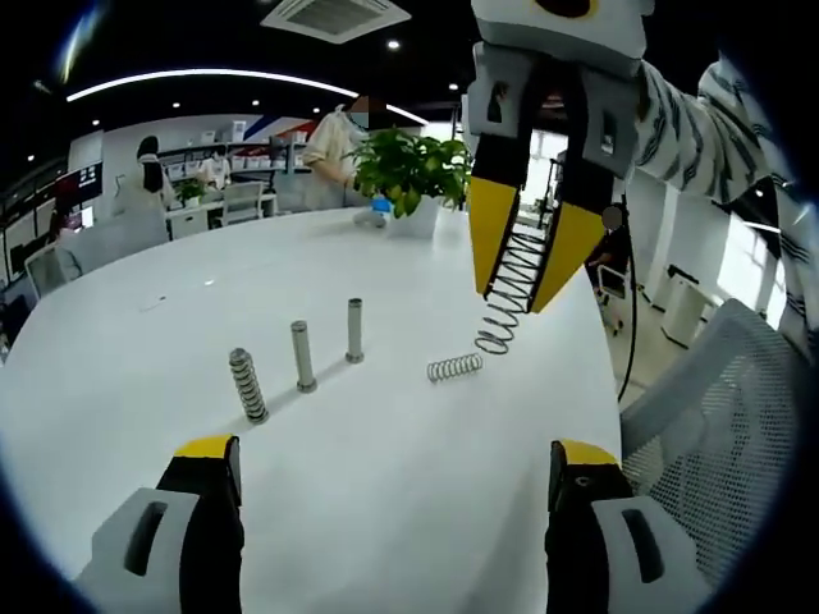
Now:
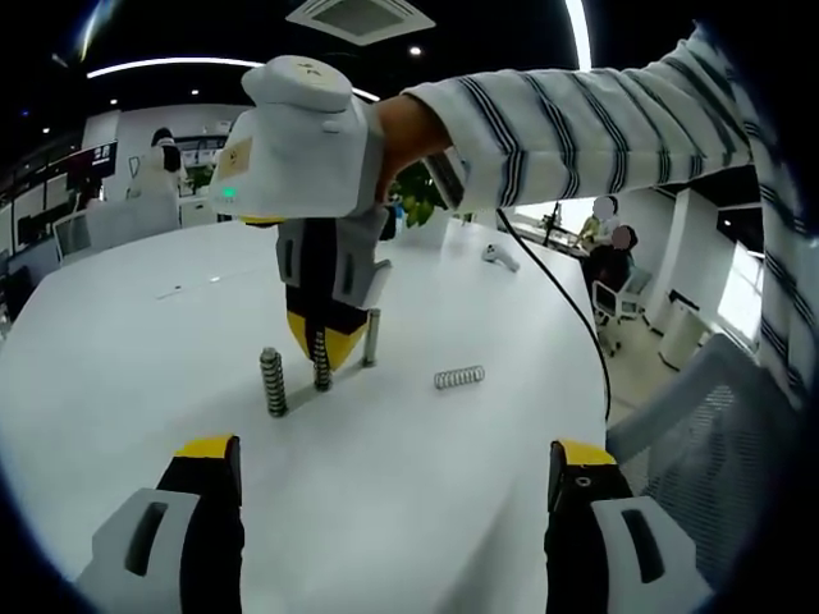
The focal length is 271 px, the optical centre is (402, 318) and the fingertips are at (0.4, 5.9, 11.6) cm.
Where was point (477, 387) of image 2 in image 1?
[474, 377]
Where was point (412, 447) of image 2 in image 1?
[404, 446]
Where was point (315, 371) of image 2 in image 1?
[298, 371]
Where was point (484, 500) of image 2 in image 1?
[489, 494]
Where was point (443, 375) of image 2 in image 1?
[436, 365]
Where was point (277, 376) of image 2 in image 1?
[250, 379]
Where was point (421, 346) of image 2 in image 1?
[412, 336]
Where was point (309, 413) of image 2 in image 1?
[293, 414]
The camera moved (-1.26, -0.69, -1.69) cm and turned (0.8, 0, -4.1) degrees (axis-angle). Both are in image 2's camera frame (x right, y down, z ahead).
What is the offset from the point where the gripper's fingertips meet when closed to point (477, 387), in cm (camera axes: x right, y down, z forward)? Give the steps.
In image 1: (474, 377)
Lens distortion: small
With the camera's turn undone = (474, 377) rotated by (-0.8, 0, 4.1) degrees = (470, 386)
Disparity in x = 470 − 477 = -7 px, too small to triangulate
Estimated depth ≈ 25.9 cm
Right of the camera ≈ 7.5 cm
Down from the camera ≈ 6.9 cm
From the fingertips = (right, down, depth) − fingertips = (7.5, 6.9, 25.9) − (0.4, 5.9, 11.6) = (7.1, 1.0, 14.3) cm
Between the fingers? no
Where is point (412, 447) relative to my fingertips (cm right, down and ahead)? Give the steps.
In image 1: (404, 446)
Lens distortion: too large to triangulate
Estimated depth ≈ 18.5 cm
Right of the camera ≈ 0.7 cm
Down from the camera ≈ 9.5 cm
From the fingertips = (right, down, depth) − fingertips = (0.7, 9.5, 18.5) − (0.4, 5.9, 11.6) = (0.3, 3.6, 6.9) cm
Between the fingers? no
